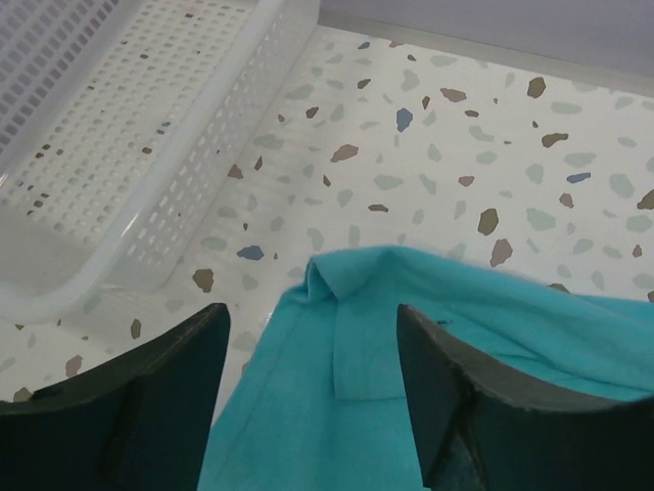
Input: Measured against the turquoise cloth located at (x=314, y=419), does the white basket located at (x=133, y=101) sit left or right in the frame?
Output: Left
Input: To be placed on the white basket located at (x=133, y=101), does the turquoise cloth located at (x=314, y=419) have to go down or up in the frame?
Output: Up
